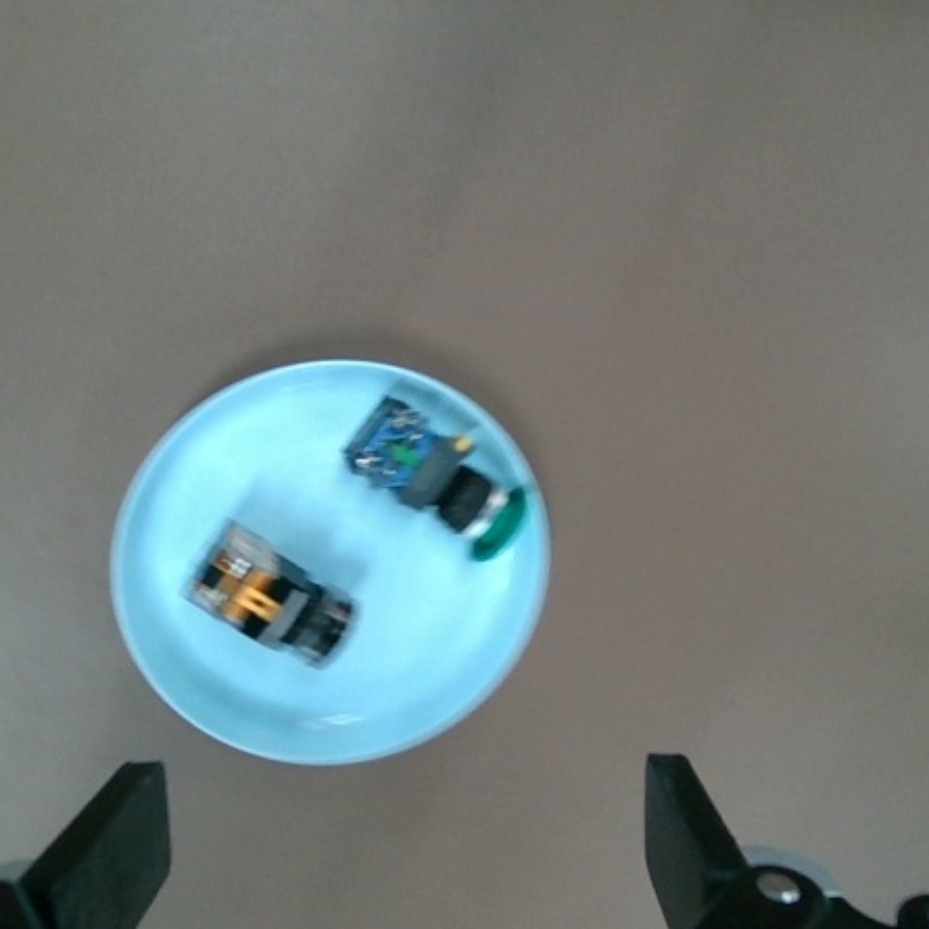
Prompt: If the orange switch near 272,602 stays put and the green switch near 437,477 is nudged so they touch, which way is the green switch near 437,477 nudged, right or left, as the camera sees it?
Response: Left.

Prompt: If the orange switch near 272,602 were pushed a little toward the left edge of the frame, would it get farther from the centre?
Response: Yes.

